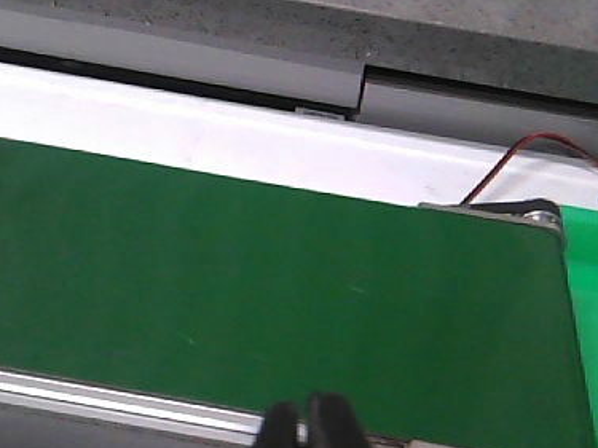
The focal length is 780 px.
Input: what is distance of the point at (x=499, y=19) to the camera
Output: 54.3 cm
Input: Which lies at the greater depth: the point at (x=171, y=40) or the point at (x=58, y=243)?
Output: The point at (x=171, y=40)
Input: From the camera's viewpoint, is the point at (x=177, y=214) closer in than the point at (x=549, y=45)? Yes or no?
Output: Yes
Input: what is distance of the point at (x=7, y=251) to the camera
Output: 36.0 cm
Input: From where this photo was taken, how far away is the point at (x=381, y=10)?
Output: 53.5 cm
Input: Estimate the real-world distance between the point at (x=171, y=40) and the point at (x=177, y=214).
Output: 22.4 cm
